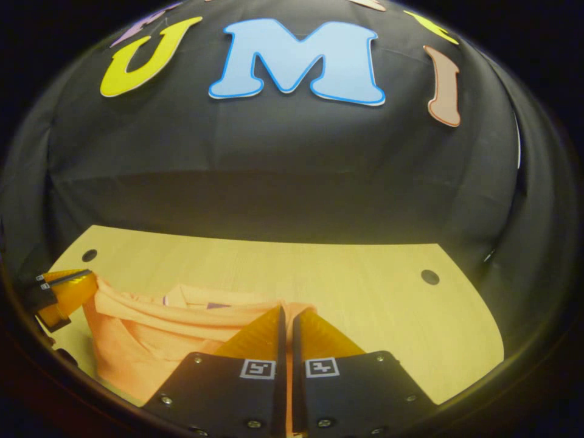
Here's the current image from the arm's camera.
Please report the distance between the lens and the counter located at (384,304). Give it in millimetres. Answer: about 294 millimetres
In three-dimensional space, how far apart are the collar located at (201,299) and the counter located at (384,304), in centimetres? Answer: about 31.9 centimetres
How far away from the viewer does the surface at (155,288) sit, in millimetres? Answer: about 269 millimetres
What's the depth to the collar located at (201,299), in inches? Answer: about 10.5 inches
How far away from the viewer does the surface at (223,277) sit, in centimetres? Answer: about 32.8 centimetres
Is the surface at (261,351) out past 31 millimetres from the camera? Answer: yes
